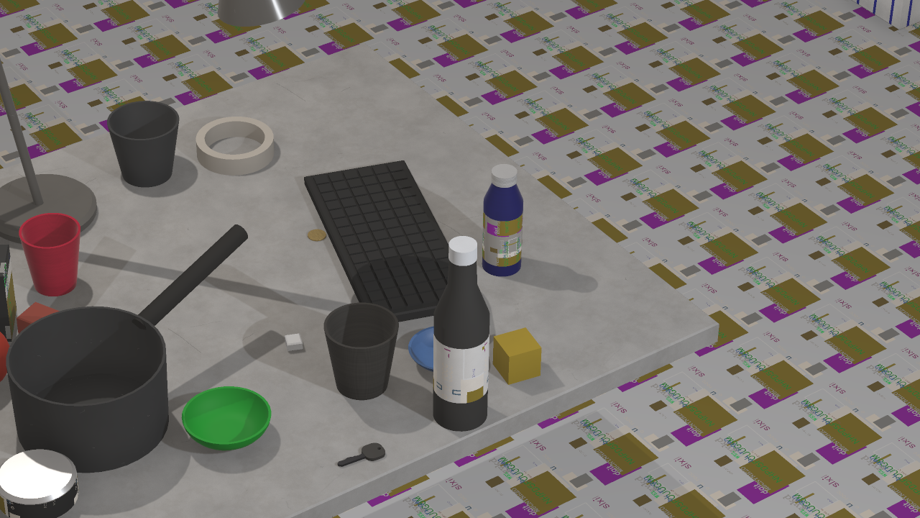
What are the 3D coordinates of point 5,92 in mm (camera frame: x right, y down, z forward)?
(-536, -196, 2840)

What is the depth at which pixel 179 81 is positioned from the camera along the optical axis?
4748mm

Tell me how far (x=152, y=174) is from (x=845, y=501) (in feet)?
4.48

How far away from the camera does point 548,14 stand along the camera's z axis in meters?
4.97

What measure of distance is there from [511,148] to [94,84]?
2.764 ft

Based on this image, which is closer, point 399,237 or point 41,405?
point 41,405

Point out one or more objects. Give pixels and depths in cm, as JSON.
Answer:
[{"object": "cup", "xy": [144, 141], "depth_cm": 293.8}]

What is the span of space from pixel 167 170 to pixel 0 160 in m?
1.61

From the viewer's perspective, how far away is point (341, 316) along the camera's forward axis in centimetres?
267.2

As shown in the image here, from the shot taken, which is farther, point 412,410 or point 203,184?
point 203,184

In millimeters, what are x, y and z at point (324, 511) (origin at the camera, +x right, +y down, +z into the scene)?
(-143, 266, 2544)

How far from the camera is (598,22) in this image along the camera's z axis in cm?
495.0

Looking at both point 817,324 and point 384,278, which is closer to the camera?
point 384,278

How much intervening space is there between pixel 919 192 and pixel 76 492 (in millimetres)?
2352

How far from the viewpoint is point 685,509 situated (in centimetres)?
377.0

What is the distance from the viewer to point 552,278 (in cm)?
285.5

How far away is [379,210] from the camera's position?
293.2cm

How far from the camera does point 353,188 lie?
297.2cm
